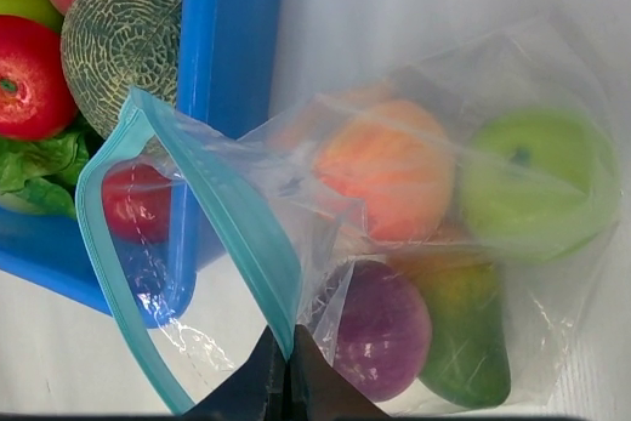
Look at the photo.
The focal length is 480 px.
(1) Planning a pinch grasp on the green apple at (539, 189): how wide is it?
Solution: 9.1 cm
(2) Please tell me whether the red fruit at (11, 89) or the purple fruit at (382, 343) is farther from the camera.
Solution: The red fruit
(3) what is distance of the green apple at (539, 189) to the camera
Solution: 24.7 cm
